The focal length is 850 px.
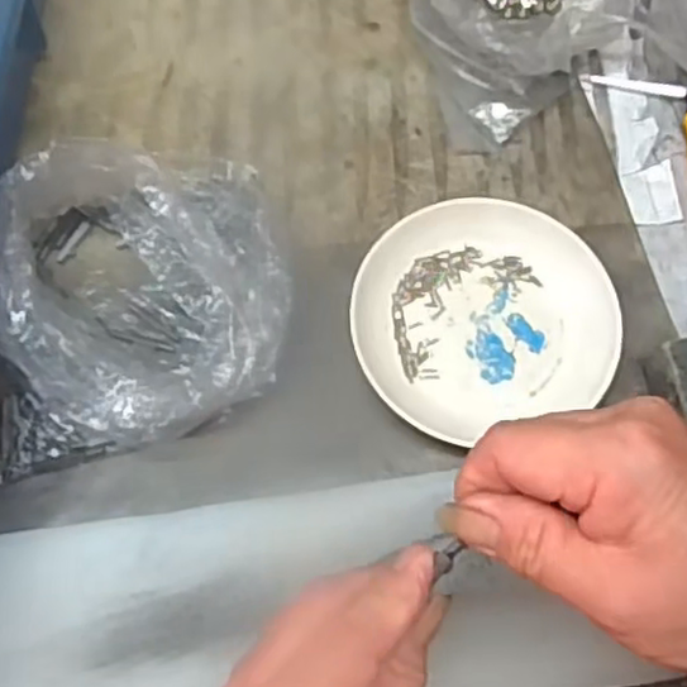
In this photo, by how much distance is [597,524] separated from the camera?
238 millimetres

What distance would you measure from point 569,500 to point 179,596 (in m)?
0.18

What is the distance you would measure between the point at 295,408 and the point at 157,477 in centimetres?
6.8

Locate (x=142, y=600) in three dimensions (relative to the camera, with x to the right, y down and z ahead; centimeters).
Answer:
(-8.1, 10.3, 35.1)

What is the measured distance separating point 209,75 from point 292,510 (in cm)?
23.9

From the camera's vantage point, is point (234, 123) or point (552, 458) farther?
point (234, 123)

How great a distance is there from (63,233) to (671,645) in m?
0.32

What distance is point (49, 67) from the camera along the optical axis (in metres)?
0.45

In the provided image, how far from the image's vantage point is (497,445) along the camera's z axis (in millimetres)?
258

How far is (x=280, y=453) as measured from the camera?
38.9 centimetres

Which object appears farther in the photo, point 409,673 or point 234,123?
point 234,123

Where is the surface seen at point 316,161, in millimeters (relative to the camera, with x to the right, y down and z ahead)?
(-14, -95, 437)

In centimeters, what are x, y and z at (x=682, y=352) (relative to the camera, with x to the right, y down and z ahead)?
(14.7, 0.3, 37.4)

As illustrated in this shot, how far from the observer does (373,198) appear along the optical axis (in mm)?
431

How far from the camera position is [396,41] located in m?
0.46

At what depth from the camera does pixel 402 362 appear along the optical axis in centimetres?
39.4

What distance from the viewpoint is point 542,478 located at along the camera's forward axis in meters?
0.25

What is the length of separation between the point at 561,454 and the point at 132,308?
23.3 centimetres

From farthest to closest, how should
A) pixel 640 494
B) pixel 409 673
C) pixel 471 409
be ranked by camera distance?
pixel 471 409 → pixel 409 673 → pixel 640 494

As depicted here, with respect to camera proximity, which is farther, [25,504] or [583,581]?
[25,504]

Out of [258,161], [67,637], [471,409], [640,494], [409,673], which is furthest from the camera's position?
[258,161]

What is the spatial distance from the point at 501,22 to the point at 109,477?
32.1 centimetres

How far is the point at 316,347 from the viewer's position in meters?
0.40
